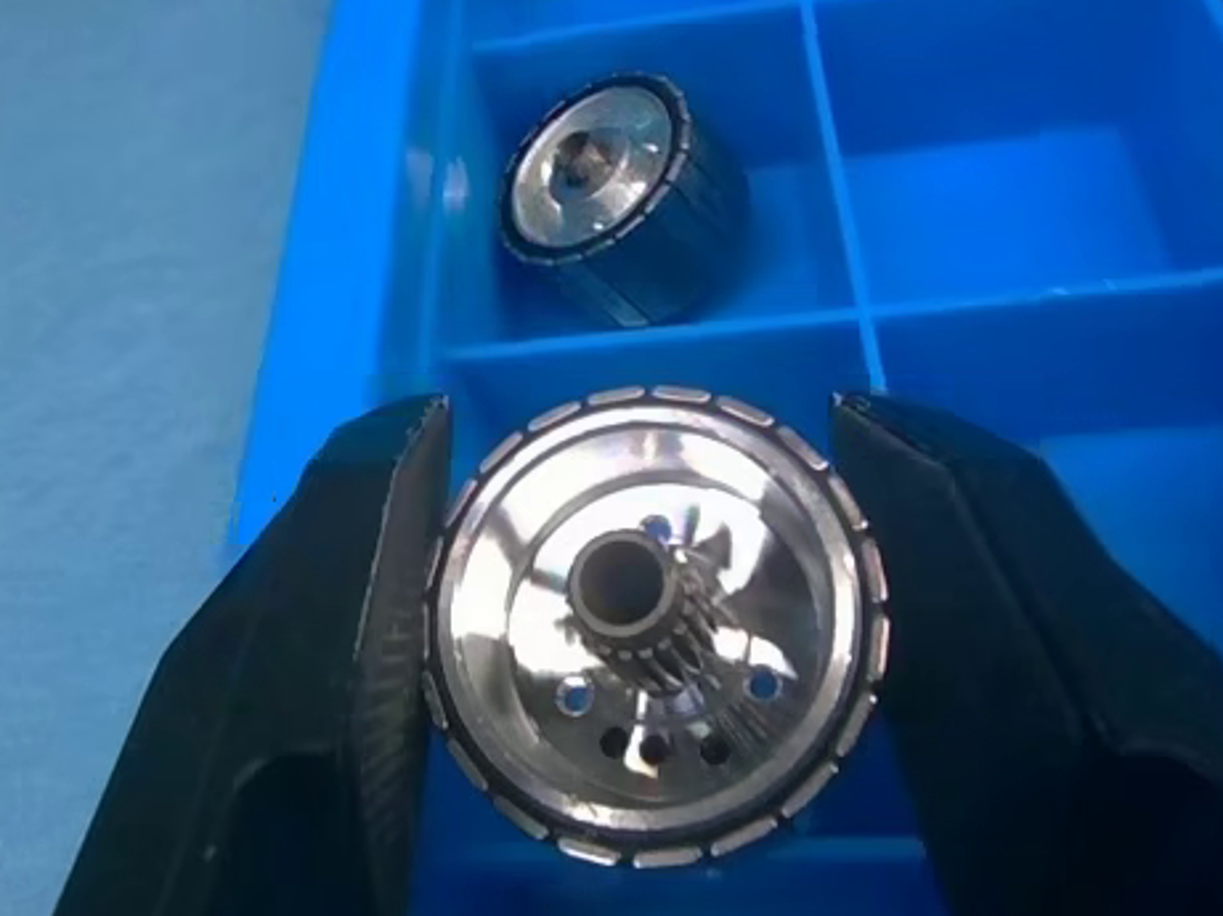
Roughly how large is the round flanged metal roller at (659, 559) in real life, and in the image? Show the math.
Real size ≈ 3.9 cm
Opposite edges: (649, 867), (665, 389)
Apparent size = sqrt((665 - 649)^2 + (867 - 389)^2) = 478 px
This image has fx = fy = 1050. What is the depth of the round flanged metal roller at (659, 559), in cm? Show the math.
Depth = focal length * real size / apparent size = 1050 * 3.9 / 478 = 8.6 cm
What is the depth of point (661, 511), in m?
0.092
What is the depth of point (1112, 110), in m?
0.161
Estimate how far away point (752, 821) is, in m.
0.081
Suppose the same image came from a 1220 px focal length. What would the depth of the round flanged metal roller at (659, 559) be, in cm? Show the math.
Depth = focal length * real size / apparent size = 1220 * 3.9 / 478 = 10.0 cm
